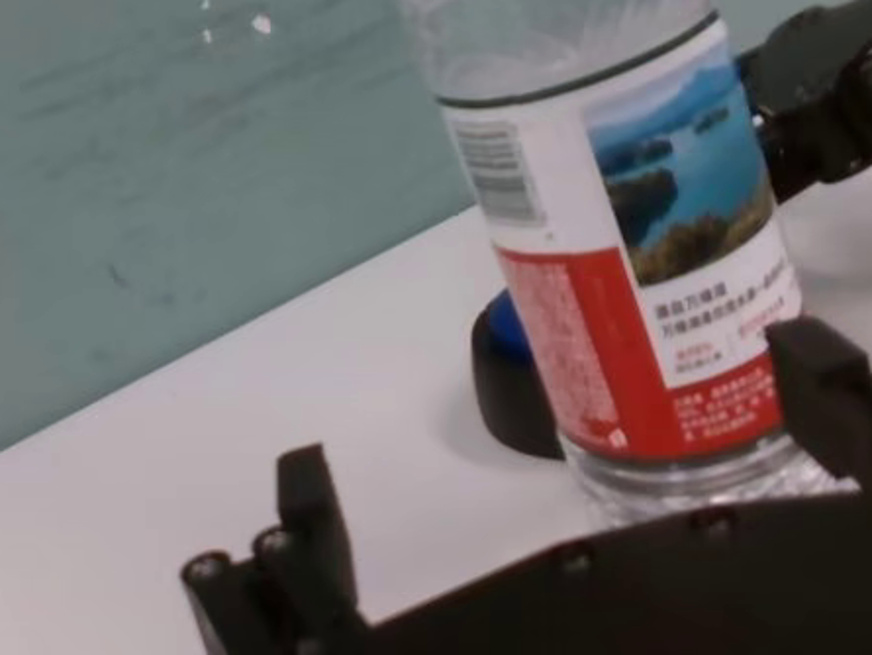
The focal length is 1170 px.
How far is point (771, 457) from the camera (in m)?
0.257
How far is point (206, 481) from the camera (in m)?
0.416
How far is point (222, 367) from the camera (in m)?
0.505
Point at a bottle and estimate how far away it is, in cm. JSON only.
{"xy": [569, 32], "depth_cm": 23.4}
